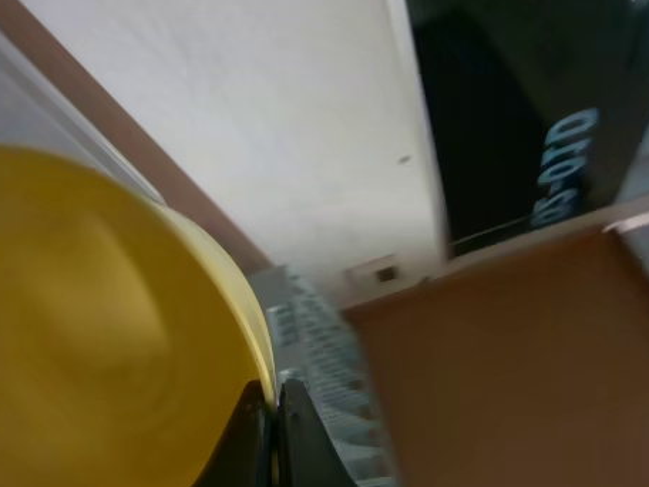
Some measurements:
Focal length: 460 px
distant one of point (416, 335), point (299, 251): point (416, 335)
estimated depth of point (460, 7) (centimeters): 63.1
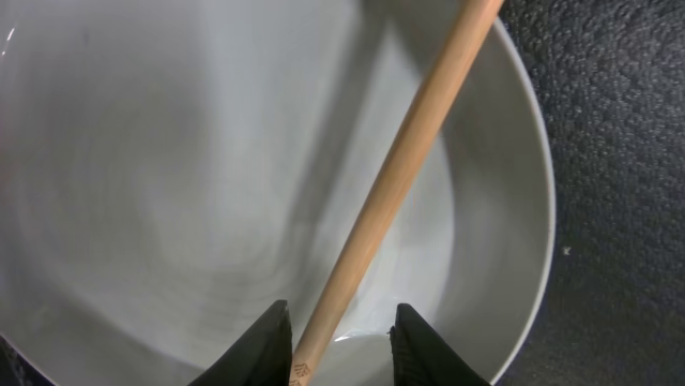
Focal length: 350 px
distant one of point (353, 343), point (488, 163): point (353, 343)
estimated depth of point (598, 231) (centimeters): 10.2
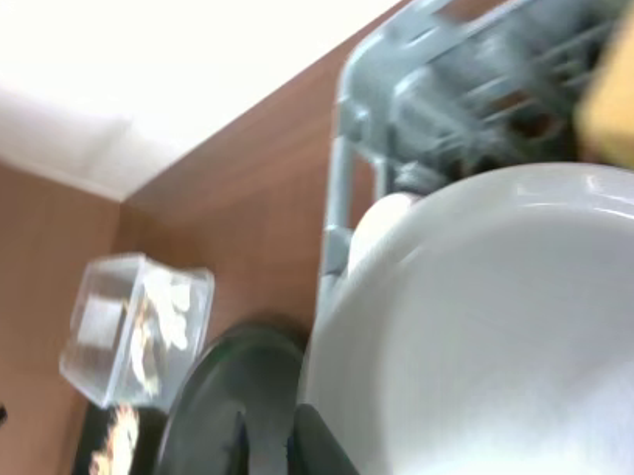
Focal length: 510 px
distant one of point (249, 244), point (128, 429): point (128, 429)
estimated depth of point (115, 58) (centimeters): 64.9
